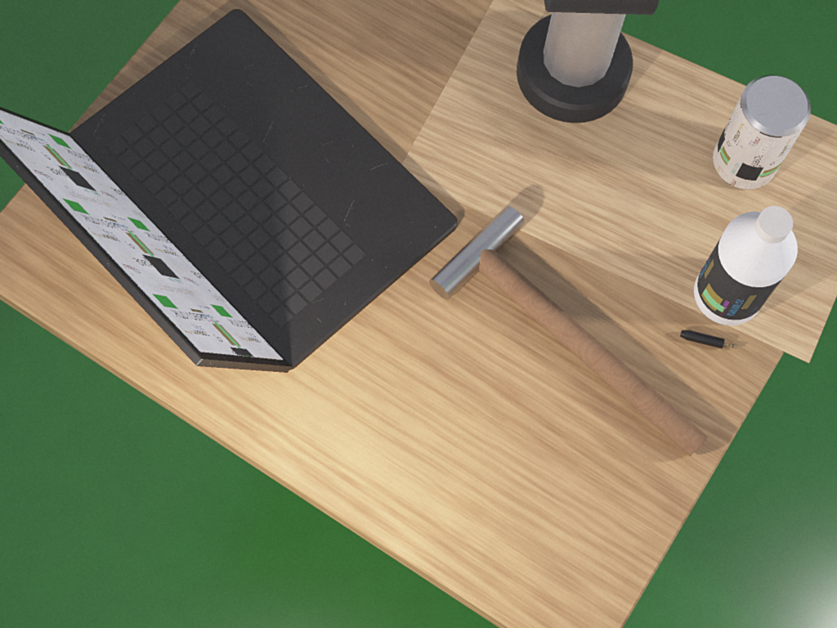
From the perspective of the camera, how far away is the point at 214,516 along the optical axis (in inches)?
84.10

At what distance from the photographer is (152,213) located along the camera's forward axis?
4.440 ft

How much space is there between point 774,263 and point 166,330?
53.5cm

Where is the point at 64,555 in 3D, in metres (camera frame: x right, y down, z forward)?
(-0.540, 0.369, 2.107)

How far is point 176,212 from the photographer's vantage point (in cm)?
135.4

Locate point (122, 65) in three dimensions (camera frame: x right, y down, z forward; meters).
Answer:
(-0.518, -0.434, 2.411)

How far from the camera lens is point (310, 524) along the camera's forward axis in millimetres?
2137

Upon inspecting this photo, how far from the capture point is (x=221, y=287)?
1.33 metres

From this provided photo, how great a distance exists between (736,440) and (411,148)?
40.49 inches

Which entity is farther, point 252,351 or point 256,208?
point 256,208

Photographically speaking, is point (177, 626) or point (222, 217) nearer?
point (222, 217)

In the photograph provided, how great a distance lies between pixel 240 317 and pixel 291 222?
4.57 inches

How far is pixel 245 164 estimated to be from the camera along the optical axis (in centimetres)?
137.4

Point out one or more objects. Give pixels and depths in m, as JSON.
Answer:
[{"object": "hammer", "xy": [560, 325], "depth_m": 1.313}, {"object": "can", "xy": [761, 131], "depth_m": 1.289}]

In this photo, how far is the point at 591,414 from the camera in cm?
130.9

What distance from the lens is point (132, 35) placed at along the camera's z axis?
243.3 centimetres

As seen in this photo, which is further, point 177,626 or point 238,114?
point 177,626

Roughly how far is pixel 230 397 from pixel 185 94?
1.059 feet
